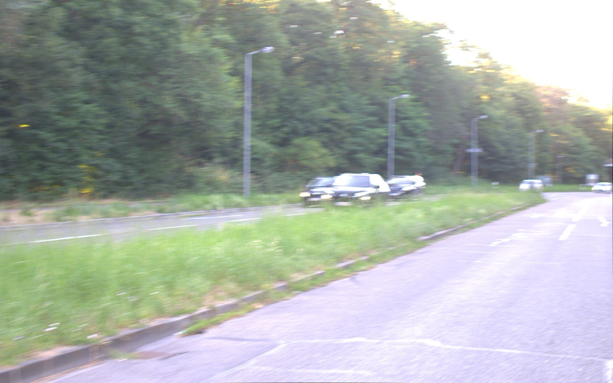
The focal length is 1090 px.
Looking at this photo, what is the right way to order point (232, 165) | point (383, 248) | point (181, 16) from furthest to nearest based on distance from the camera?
point (232, 165), point (181, 16), point (383, 248)

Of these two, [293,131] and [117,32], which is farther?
[293,131]

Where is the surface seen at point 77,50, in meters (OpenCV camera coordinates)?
(-8.18, -4.91, 39.45)

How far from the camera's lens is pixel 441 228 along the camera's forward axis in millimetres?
27823

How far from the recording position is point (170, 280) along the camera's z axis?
11822 millimetres

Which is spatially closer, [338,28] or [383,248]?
[383,248]

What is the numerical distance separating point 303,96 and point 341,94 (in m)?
3.77

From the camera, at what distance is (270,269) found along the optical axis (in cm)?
1442

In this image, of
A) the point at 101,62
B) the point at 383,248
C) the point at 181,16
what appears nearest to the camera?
the point at 383,248

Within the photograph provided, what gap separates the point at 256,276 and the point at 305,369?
4.81 metres

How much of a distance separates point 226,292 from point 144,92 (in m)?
35.2

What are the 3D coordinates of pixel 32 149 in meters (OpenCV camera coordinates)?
(-9.81, -1.36, 39.48)

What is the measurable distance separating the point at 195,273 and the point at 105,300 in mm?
2345

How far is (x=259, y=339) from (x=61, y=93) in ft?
104

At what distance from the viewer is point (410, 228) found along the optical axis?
25966 mm

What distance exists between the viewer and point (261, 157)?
66.0 metres

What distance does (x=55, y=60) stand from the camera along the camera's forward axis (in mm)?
39129

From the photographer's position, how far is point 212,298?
39.9ft

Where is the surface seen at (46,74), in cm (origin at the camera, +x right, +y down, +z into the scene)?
(-910, -398, 3861)

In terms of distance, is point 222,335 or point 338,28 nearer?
point 222,335

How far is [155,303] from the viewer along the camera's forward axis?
10720mm

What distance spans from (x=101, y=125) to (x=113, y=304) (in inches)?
1312

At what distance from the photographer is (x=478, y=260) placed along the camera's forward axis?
68.3 feet
